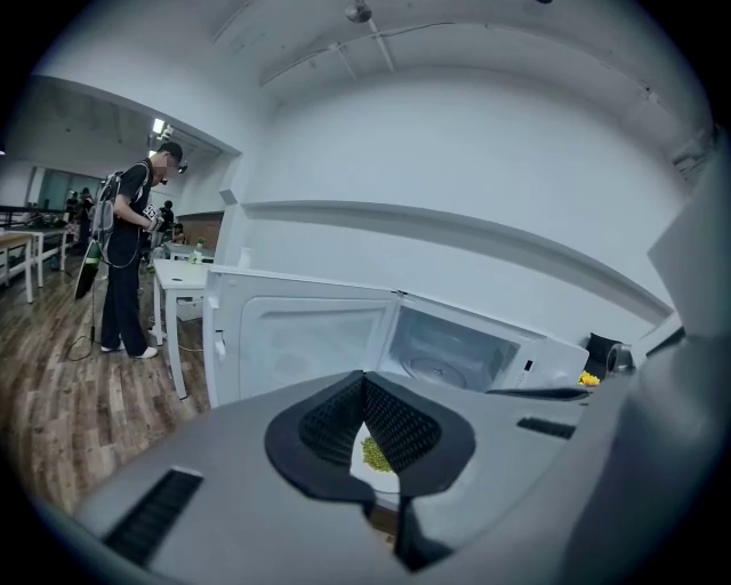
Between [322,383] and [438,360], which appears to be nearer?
[322,383]

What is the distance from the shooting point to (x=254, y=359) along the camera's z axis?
0.166m

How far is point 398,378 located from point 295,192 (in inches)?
68.93

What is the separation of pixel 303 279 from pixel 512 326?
1.252 ft

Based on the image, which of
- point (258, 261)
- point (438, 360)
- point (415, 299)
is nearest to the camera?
point (415, 299)

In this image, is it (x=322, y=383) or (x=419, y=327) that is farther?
(x=419, y=327)

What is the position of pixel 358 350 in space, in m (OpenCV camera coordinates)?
(-0.014, 0.123, 0.345)

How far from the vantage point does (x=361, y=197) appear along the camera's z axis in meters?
1.147

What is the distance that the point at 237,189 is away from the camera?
66.03 inches

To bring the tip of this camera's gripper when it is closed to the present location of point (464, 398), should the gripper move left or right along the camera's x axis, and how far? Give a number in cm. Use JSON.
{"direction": "right", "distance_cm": 4.1}

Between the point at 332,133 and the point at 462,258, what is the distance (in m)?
1.563

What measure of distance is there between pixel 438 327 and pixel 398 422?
0.588m

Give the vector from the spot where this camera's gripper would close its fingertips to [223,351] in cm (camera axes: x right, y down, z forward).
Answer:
(-14.0, 0.4, 2.0)

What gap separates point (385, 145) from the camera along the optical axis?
1065mm

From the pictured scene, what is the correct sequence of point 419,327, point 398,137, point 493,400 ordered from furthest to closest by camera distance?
1. point 398,137
2. point 419,327
3. point 493,400

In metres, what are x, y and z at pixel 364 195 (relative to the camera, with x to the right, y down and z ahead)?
(0.000, -0.670, 1.137)

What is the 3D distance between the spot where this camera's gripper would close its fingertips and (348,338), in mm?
205

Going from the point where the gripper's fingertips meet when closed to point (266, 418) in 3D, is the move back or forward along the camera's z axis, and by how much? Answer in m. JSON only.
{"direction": "back", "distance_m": 0.054}

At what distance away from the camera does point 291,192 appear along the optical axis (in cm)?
142.2

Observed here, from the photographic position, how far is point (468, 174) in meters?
0.860

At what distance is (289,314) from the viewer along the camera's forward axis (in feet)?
0.633

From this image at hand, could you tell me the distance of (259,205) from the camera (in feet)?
5.511

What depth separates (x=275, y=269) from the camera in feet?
5.543

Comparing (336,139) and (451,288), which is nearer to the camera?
(451,288)

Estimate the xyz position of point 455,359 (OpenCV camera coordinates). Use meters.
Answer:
(0.326, 0.250, 0.561)

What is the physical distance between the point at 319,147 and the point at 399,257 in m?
1.278

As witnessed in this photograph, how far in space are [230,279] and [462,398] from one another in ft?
0.616
